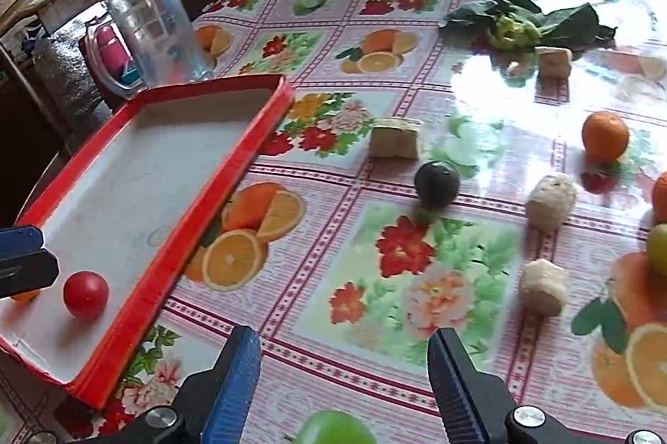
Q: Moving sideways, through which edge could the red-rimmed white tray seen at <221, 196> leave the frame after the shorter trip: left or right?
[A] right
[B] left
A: B
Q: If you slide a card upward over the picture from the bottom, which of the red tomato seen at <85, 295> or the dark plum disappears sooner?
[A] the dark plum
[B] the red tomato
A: B
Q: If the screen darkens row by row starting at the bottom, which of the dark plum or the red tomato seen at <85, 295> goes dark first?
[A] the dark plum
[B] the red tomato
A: B
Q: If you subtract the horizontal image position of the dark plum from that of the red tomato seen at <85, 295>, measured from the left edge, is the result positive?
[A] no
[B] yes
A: A
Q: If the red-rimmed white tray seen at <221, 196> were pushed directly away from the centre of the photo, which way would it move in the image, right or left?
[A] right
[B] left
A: B
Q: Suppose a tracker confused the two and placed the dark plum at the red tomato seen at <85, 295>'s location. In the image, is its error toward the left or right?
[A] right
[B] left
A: B
